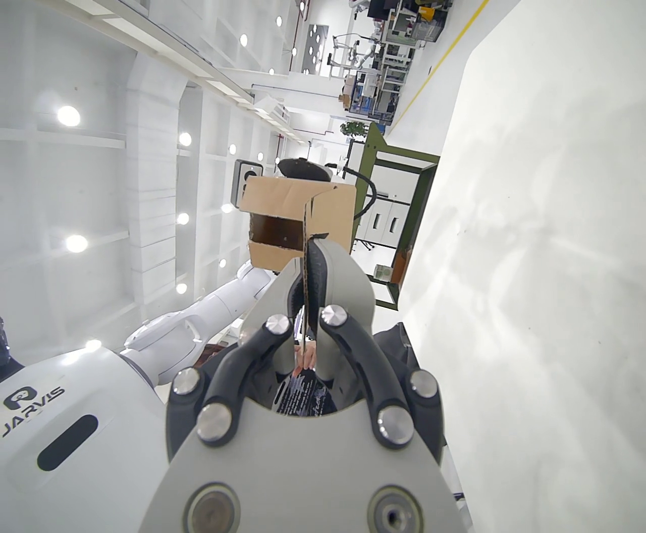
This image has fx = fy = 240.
Relative to the spot at [552, 392], the green-framed bench at [418, 205] is further back by 40.5 in.
The spot at [388, 332] sits 24.4 in from the camera.
Between the spot at [270, 80] and the spot at [432, 196], the object deeper in the scene is the spot at [270, 80].
From the lens, the spot at [123, 293] is about 164.6 in away.
Looking through the camera, the spot at [346, 315] is about 3.4 in away.
